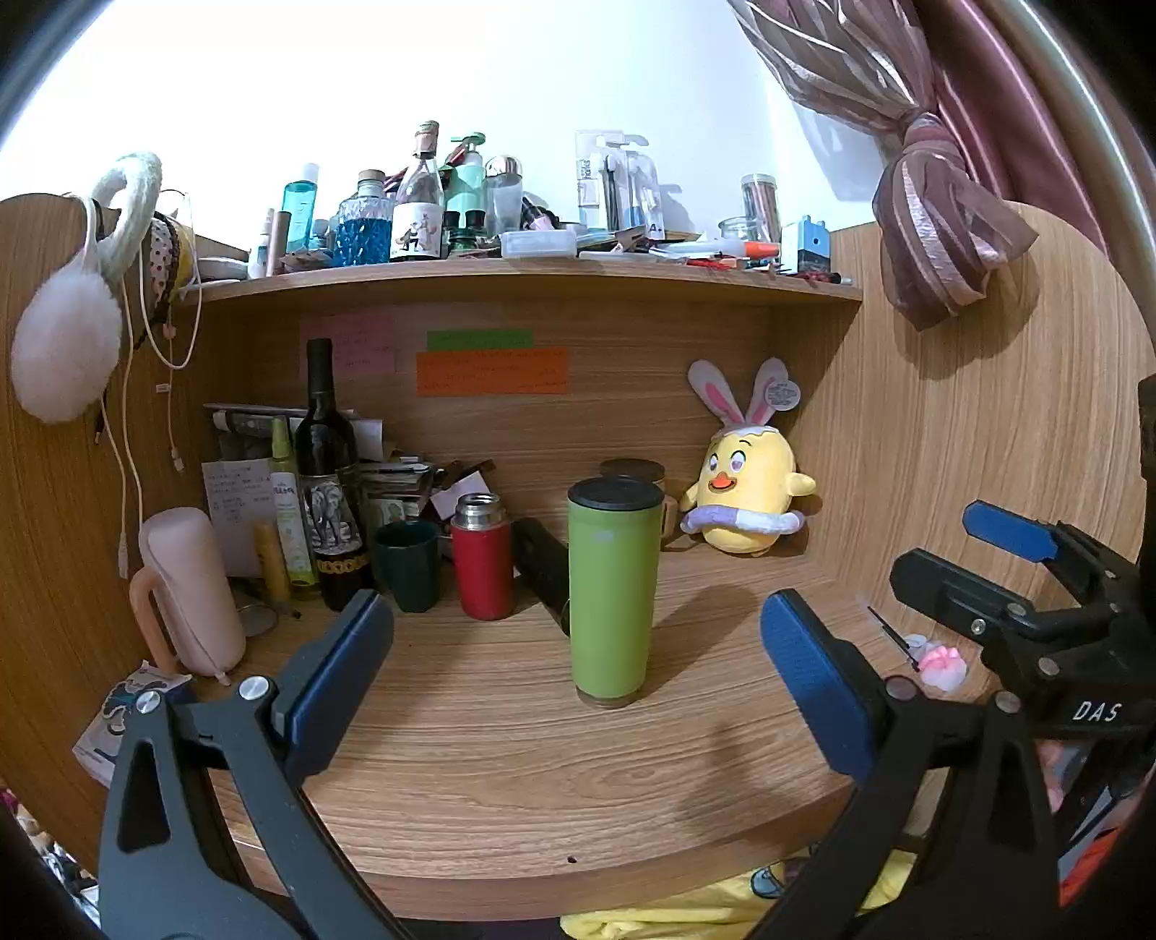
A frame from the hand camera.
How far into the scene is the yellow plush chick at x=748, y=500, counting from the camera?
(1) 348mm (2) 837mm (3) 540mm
(3)
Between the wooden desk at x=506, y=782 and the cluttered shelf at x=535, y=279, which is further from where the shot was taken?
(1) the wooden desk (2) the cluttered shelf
(2)
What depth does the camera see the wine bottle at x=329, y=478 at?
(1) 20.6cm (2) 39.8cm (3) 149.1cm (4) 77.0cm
(2)
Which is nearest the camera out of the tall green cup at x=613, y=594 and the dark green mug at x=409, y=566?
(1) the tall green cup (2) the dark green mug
(1)
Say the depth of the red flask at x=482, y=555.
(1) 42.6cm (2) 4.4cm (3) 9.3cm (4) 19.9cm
(1)
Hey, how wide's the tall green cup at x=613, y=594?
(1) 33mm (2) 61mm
(2)
